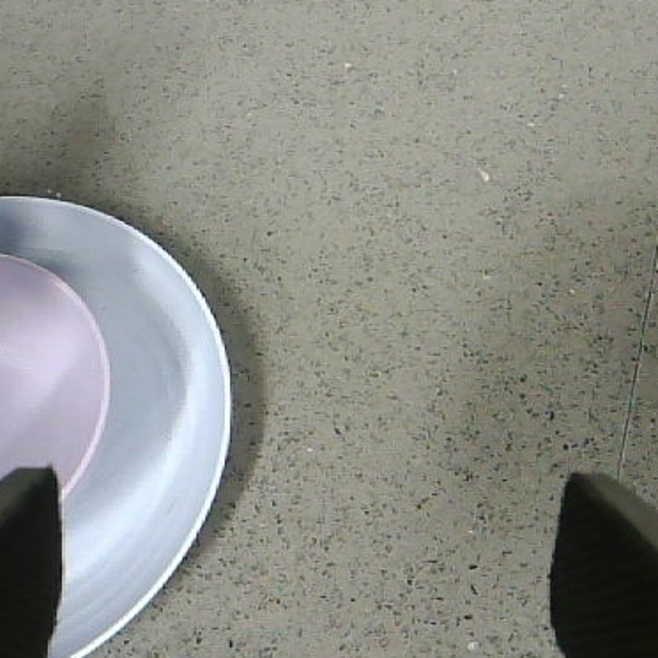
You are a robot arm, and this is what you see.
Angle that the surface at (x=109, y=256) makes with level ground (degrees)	35 deg
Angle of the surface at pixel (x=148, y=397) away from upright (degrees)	80 deg
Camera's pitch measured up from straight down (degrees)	27 deg
